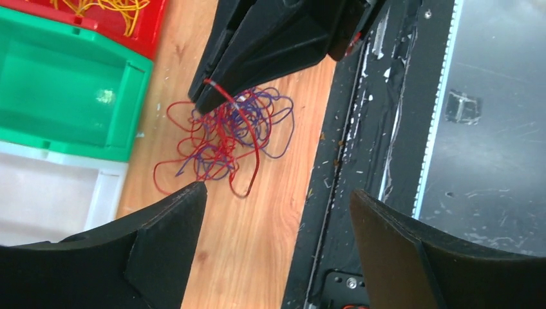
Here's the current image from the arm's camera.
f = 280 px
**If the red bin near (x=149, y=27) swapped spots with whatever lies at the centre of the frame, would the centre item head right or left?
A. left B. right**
A

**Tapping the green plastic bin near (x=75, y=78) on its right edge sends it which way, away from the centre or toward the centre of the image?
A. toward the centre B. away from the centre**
B

